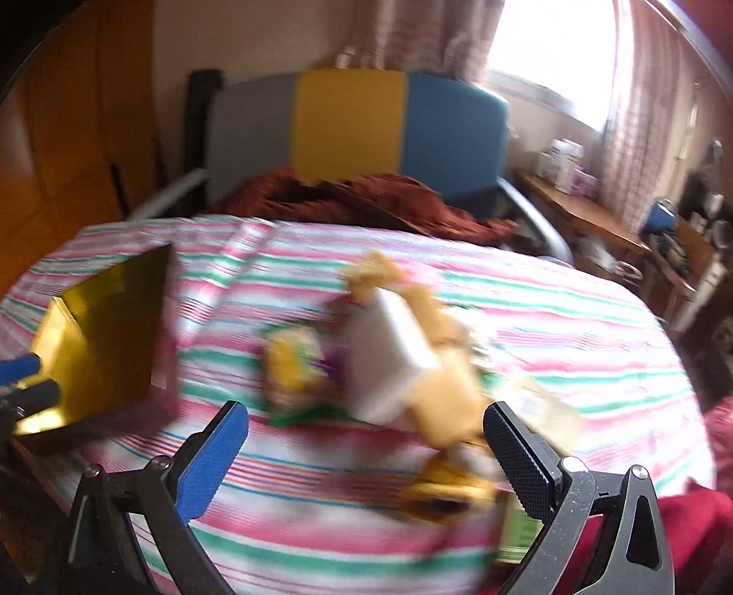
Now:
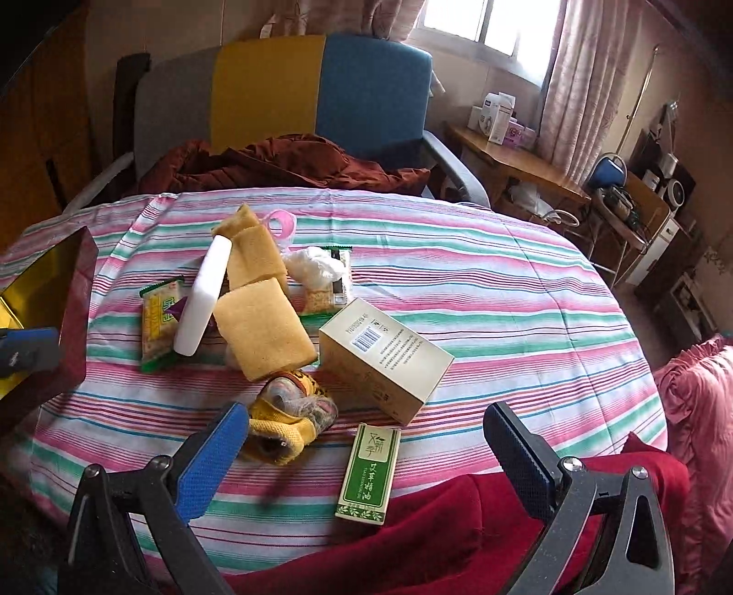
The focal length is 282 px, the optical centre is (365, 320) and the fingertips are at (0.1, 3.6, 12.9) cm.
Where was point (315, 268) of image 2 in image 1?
[462, 329]
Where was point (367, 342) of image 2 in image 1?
[531, 408]
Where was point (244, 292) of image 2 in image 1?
[435, 358]
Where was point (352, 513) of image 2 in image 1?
[510, 556]
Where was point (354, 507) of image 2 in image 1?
[513, 552]
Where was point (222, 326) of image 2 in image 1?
[418, 391]
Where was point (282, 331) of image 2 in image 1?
[468, 398]
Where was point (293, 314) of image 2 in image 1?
[474, 381]
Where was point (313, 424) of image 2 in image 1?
[489, 486]
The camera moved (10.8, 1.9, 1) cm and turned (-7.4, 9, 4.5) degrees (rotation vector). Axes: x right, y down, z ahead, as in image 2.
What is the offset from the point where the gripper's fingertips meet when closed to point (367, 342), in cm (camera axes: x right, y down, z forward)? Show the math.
Same point in image 1: (531, 408)
Lens distortion: too large to triangulate
Depth by eye ≈ 21.6 cm
Right of the camera = (x − centre x) × depth ÷ focal length = (367 − 365) × 21.6 ÷ 282 = 0.2 cm
Down from the camera = (y − centre y) × depth ÷ focal length = (342 − 320) × 21.6 ÷ 282 = 1.7 cm
Offset = (right, down, depth) − fingertips = (0.2, 1.7, 21.6) − (0.1, 3.6, 12.9) = (0.1, -1.9, 8.7) cm
If I closed now, would that point be between the fingertips? no
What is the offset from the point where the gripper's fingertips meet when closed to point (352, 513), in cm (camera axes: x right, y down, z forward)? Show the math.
Same point in image 1: (510, 556)
Lens distortion: too large to triangulate
Depth by eye ≈ 14.9 cm
Right of the camera ≈ -0.8 cm
Down from the camera ≈ 12.3 cm
Offset = (right, down, depth) − fingertips = (-0.8, 12.3, 14.9) − (0.1, 3.6, 12.9) = (-0.9, 8.7, 2.0) cm
If I closed now, would that point be between the fingertips? no
